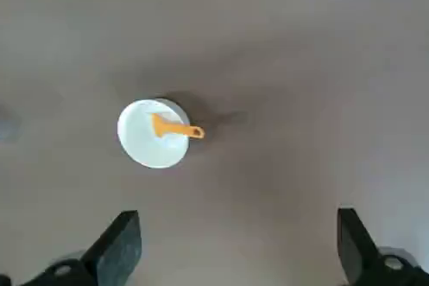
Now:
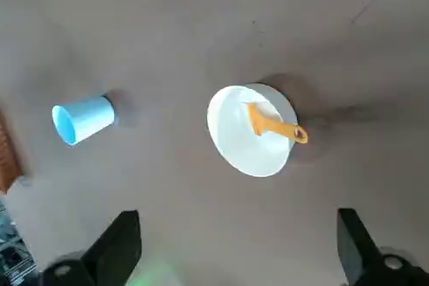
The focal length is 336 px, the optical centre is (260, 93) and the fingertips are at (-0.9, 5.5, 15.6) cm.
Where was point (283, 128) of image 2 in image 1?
[185, 128]
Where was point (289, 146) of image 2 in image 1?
[187, 142]
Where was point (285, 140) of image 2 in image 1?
[183, 138]
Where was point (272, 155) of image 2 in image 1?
[171, 152]
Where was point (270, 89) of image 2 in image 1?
[169, 101]
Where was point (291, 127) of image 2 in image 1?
[190, 127]
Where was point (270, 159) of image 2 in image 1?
[170, 155]
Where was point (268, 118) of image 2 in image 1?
[169, 124]
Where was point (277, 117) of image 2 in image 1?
[177, 122]
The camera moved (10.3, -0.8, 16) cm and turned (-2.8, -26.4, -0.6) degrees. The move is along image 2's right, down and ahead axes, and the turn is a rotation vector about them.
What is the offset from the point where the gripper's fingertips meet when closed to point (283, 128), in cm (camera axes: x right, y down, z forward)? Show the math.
Match in image 1: (185, 128)
Lens distortion: small
Without the rotation = (185, 128) rotated by (2.8, 26.4, 0.6) degrees = (342, 111)
Shift in x = 342 - 283 = 59 px
Pixels from centre = 342 - 260 = 82 px
Depth = (focal length * move right - pixels from centre * move ahead) / shift = (336 * 10.3 - 82 * 16) / 59 = (3460.8 - 1312) / 59 = 2148.8 / 59 = 36.4 cm
Right of the camera = (x - centre x) * depth / focal length = (283 - 260) * 36.4 / 336 = 2.5 cm
Down from the camera = (y - centre y) * depth / focal length = (128 - 93) * 36.4 / 336 = 3.8 cm
Offset = (right, down, depth) - fingertips = (2.5, 3.8, 36.4) - (-0.9, 5.5, 15.6) = (3.4, -1.7, 20.8) cm
Between the fingers? no
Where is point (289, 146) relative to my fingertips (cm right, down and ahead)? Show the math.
Match in image 1: (187, 142)
Lens distortion: small
Without the rotation = (187, 142) rotated by (2.8, 26.4, 0.6) degrees = (344, 125)
Shift in x = 344 - 289 = 55 px
Pixels from centre = 344 - 260 = 84 px
Depth = (focal length * move right - pixels from centre * move ahead) / shift = (336 * 10.3 - 84 * 16) / 55 = (3460.8 - 1344) / 55 = 2116.8 / 55 = 38.5 cm
Right of the camera = (x - centre x) * depth / focal length = (289 - 260) * 38.5 / 336 = 3.3 cm
Down from the camera = (y - centre y) * depth / focal length = (146 - 93) * 38.5 / 336 = 6.1 cm
Offset = (right, down, depth) - fingertips = (3.3, 6.1, 38.5) - (-0.9, 5.5, 15.6) = (4.2, 0.6, 22.9) cm
Between the fingers? no
